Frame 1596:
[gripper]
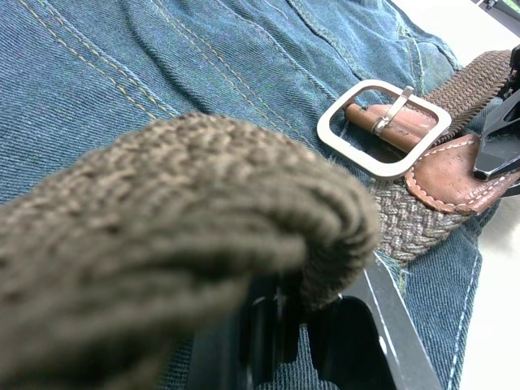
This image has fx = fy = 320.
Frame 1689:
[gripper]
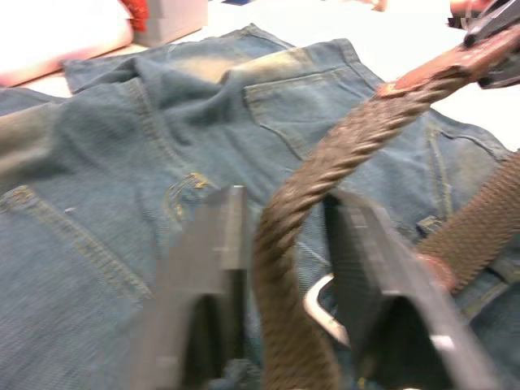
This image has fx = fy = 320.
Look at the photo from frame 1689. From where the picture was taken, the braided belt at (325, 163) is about 85 mm away.
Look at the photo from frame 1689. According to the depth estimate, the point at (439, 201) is 231 mm from the camera.
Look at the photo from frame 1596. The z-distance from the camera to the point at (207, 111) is 136 mm.
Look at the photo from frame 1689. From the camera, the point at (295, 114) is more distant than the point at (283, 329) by 241 mm.
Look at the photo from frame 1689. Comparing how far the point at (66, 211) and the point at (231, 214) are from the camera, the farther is the point at (66, 211).
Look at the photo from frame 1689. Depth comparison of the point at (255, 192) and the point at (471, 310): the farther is the point at (255, 192).
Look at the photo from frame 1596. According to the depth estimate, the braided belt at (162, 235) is 41 mm from the camera.
